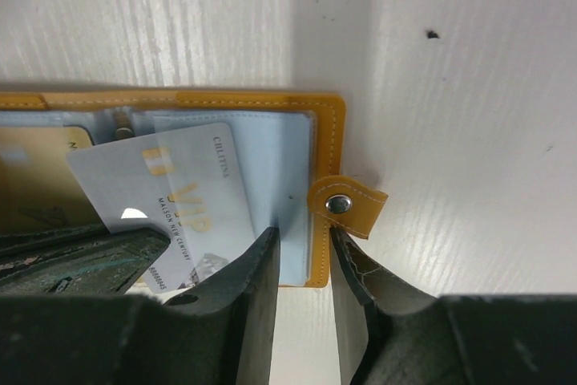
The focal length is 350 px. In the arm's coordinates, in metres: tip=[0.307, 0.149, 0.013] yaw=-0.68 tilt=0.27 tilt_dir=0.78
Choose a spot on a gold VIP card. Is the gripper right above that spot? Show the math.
Gold VIP card: pixel (27, 196)
Spot straight below the gripper: (303, 228)
Offset right in the picture ~ -0.108 m
Offset up in the picture ~ 0.022 m
Picture right, in the arm's axes = (cos(yaw), sin(yaw)) = (cos(-0.68), sin(-0.68)) = (0.778, -0.629)
Picture up, in the arm's axes = (-sin(yaw), cos(yaw)) = (0.629, 0.778)
Move = offset right * picture right + offset up * picture up = -0.108 * (0.778, -0.629) + 0.022 * (0.629, 0.778) = (-0.070, 0.085) m
New position = tip + move = (0.307, 0.149) + (-0.070, 0.085) = (0.237, 0.234) m
Length of the move = sqrt((-0.070)**2 + 0.085**2) = 0.110 m
Lined up (within 0.02 m)? 0.110 >= 0.02, so no
